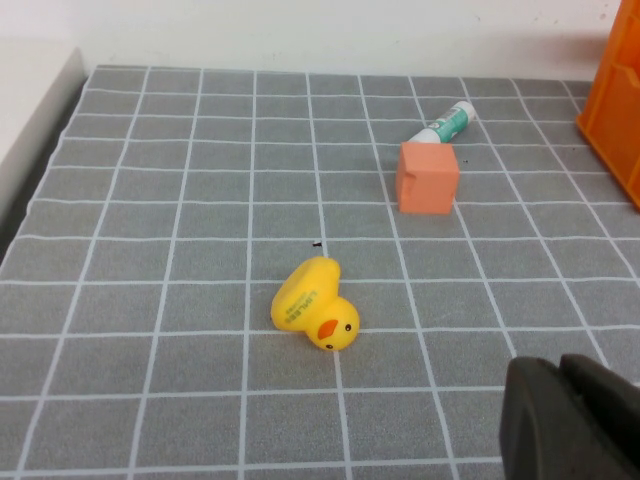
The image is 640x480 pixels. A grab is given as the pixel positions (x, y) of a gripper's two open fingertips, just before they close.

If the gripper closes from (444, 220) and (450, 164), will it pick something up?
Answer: Yes

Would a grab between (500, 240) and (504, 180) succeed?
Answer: No

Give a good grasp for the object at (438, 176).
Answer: [[382, 186], [463, 189]]

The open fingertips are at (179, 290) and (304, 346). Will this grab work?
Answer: No

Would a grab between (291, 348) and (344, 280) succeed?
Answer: Yes

